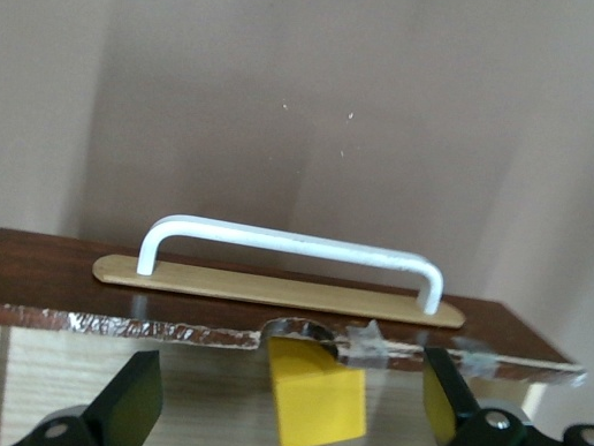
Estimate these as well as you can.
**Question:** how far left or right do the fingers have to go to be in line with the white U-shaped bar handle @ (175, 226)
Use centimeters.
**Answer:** left: 6.1cm

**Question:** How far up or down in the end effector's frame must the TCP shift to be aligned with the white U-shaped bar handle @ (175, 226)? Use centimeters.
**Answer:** up: 3.8cm

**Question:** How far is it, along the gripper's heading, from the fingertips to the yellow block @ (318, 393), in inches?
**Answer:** 2.6in

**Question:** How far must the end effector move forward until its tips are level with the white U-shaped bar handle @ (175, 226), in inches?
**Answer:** 2.3in

